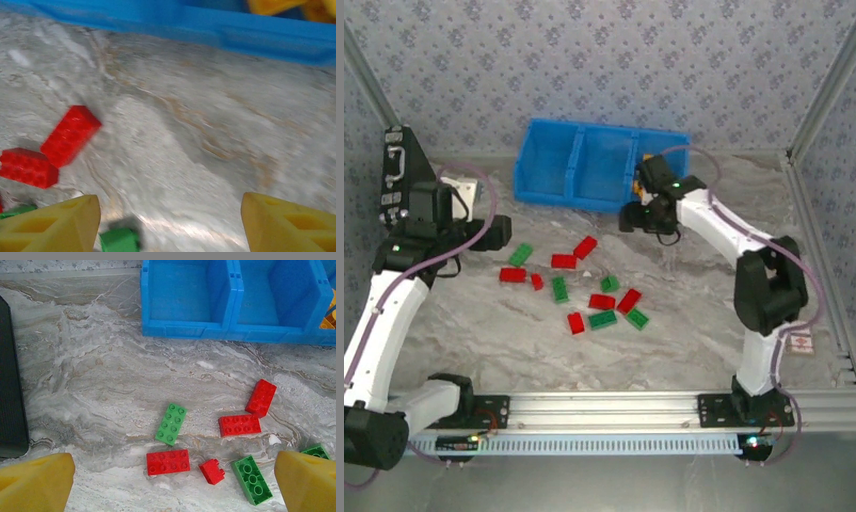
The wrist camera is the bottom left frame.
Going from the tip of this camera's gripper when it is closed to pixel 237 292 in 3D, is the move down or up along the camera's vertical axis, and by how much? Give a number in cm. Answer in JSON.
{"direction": "up", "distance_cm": 18.4}

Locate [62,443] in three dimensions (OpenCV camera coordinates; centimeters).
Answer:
(-17.2, 9.1, 32.5)

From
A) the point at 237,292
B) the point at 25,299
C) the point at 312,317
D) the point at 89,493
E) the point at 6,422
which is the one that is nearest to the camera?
the point at 6,422

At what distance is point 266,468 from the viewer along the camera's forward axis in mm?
335

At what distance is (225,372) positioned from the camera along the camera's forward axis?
0.396 metres

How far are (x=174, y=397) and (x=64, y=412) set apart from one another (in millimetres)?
188

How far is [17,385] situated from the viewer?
327 millimetres

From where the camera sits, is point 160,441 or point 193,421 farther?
point 193,421

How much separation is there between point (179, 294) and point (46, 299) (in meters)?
0.283

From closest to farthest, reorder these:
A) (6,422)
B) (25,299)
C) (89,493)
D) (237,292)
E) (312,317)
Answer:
(6,422)
(89,493)
(237,292)
(312,317)
(25,299)

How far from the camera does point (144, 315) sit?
0.344m

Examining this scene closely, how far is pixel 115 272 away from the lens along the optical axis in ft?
1.576

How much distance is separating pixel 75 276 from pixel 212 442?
0.464 m

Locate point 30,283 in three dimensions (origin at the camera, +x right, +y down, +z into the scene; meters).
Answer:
(-0.303, -0.221, 0.440)

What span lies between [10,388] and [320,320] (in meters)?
0.523

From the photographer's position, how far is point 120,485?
0.310 meters

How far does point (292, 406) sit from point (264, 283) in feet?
0.993

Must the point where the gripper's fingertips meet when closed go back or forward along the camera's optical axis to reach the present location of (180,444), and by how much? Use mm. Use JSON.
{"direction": "forward", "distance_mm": 246}

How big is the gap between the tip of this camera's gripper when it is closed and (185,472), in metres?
0.252

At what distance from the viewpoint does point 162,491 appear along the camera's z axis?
1.019 feet

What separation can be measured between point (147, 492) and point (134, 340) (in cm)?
27.1

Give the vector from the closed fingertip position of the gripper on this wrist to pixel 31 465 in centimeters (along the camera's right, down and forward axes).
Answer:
(-5.4, -0.5, -1.6)

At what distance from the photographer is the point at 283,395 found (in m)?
0.386

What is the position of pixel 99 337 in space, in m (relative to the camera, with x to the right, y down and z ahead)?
(-0.139, -0.095, 0.402)

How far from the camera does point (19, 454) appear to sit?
289 mm

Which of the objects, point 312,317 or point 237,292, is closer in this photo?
point 237,292

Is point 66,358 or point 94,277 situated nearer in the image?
point 66,358
